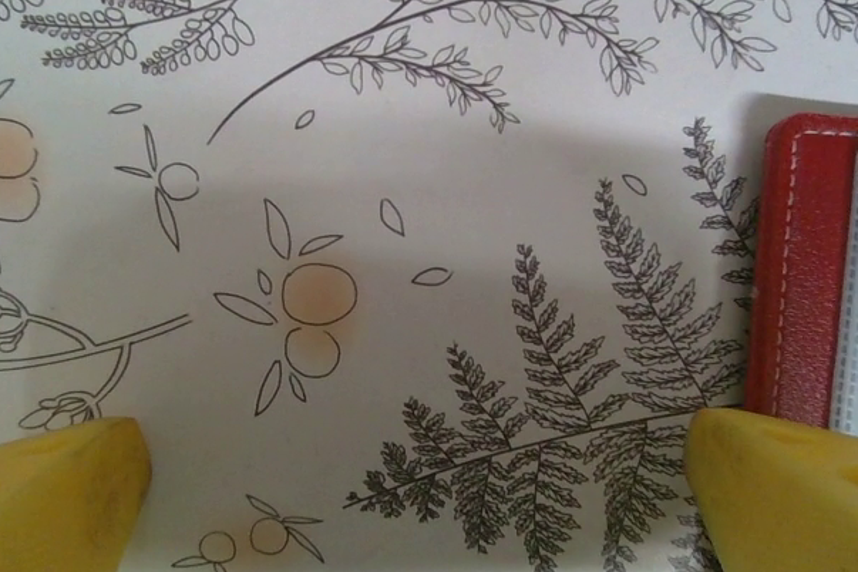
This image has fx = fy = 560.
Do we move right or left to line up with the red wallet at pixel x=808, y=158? Right.
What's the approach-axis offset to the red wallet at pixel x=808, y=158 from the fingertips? 17 millimeters.
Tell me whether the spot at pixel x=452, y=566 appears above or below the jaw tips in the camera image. Below.
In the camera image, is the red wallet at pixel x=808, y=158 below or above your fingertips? Above.
